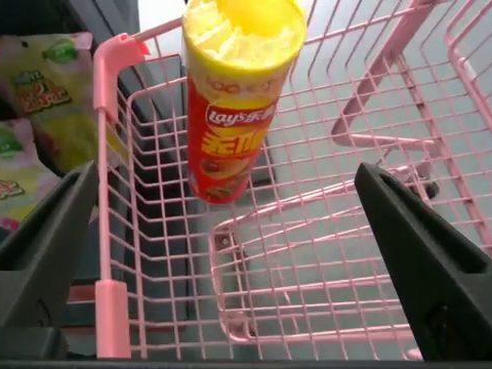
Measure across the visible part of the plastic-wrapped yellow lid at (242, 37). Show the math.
True size ≈ 6.3 cm
Endpoints: (186, 37), (303, 37)
Size in the image = 303 - 186 = 117 px
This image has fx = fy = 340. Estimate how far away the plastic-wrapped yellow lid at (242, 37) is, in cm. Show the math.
Depth = focal length × true size / size in the image = 340 × 6.3 / 117 = 18.3 cm
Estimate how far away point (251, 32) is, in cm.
18.0
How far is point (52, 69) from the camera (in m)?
0.390
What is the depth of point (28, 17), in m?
0.390
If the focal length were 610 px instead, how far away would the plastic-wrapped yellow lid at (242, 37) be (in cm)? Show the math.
Depth = focal length × true size / size in the image = 610 × 6.3 / 117 = 32.8 cm
